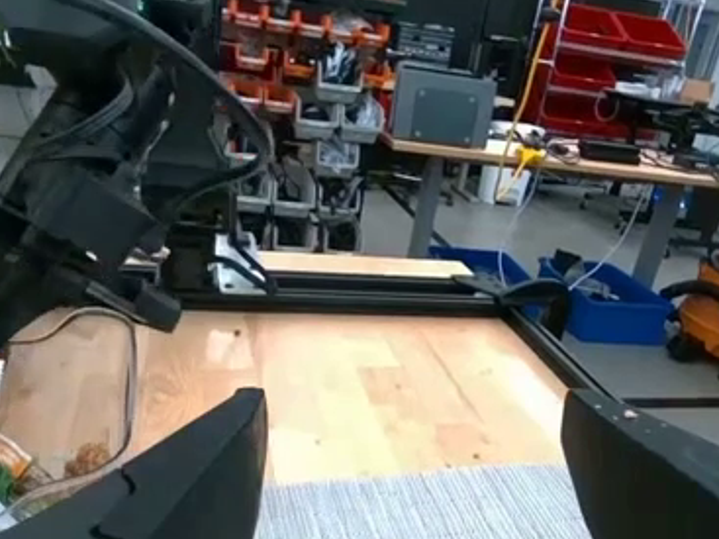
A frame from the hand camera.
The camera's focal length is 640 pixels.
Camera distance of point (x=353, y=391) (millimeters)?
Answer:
Somewhere near 552 mm.
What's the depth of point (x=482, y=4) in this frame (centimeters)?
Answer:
Around 444.5 cm.
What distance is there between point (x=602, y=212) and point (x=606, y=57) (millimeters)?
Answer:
Around 1046 mm.
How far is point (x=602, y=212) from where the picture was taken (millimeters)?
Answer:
Approximately 4401 mm.
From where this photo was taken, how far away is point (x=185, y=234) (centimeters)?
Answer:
About 63.9 cm.
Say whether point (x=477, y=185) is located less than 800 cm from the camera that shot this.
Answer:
Yes.
